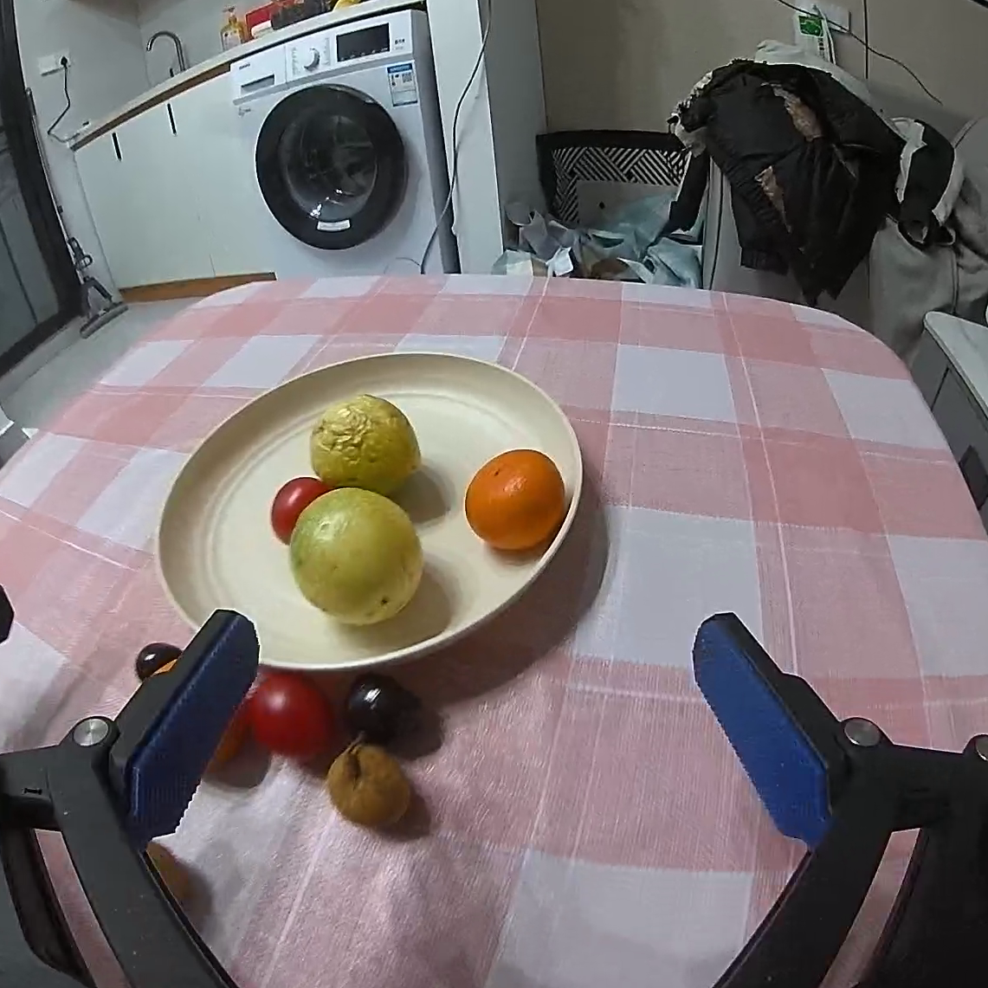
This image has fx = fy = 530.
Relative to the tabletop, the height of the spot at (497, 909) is 0 millimetres.
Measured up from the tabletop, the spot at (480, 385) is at 19 millimetres.
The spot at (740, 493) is 0 millimetres above the tabletop.
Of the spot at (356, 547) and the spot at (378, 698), the spot at (378, 698) is lower.
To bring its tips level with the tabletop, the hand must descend 57 millimetres.
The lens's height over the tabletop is 170 millimetres.
